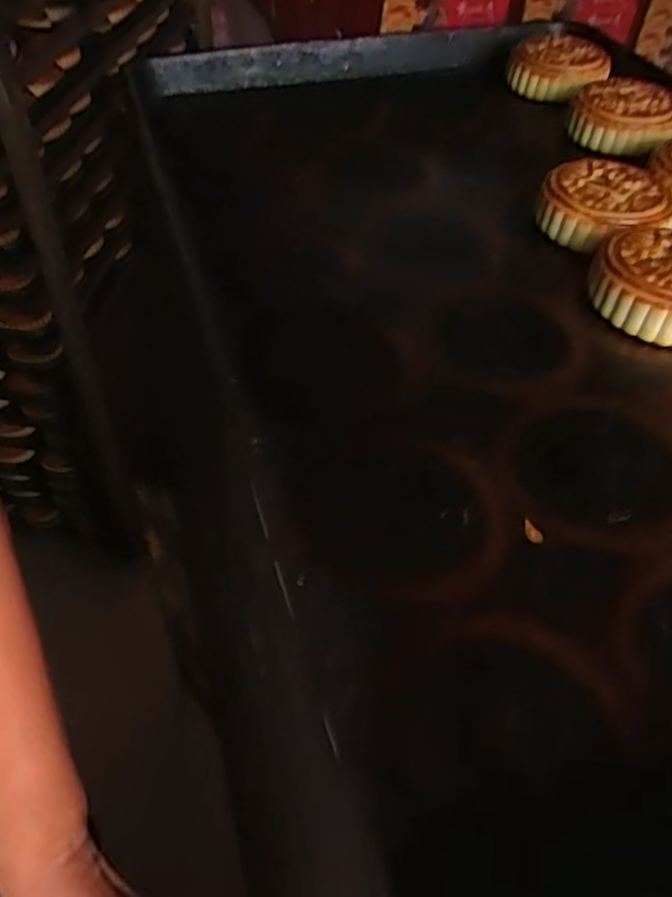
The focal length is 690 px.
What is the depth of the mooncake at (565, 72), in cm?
55.5
